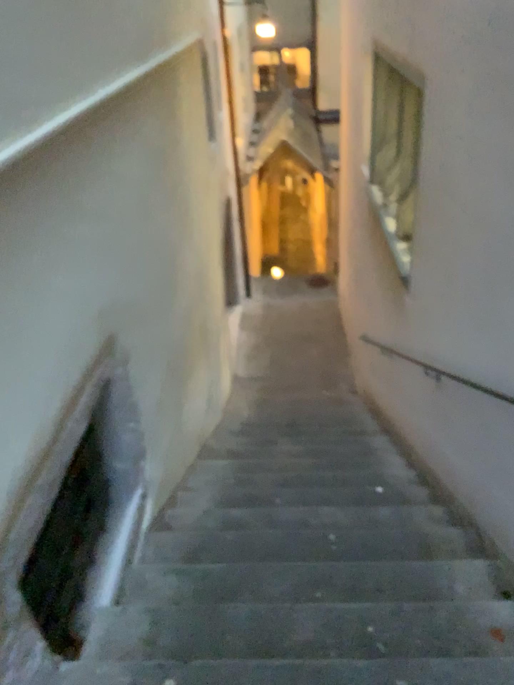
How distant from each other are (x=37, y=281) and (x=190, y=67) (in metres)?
3.34

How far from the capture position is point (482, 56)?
2.44 meters

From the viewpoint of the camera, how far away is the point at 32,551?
189cm

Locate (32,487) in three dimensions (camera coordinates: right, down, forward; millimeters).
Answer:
(-651, 442, 1681)

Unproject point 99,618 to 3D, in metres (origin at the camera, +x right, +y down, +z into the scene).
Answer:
(-0.61, 1.10, 2.24)

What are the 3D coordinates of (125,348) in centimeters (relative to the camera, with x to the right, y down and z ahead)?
(-60, 6, 267)

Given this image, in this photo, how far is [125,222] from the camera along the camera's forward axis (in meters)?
2.67

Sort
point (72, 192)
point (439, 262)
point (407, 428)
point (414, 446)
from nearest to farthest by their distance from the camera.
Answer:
point (72, 192)
point (439, 262)
point (414, 446)
point (407, 428)

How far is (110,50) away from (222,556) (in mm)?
2327

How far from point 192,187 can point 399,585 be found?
10.5 feet

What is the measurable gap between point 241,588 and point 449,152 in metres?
2.33

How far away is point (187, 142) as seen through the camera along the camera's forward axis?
430cm

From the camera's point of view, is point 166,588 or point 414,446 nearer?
point 166,588

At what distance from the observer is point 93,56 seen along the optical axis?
231 centimetres

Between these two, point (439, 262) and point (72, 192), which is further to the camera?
point (439, 262)

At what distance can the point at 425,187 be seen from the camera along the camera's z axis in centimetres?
352

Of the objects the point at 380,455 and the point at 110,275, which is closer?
the point at 110,275

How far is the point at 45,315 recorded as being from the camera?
1.79 metres

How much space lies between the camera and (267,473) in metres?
4.07

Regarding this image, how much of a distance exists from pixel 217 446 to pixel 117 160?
2.98 meters

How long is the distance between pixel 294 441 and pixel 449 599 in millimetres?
2739

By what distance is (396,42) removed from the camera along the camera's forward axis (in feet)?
14.1

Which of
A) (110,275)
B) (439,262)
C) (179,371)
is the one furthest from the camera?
(179,371)
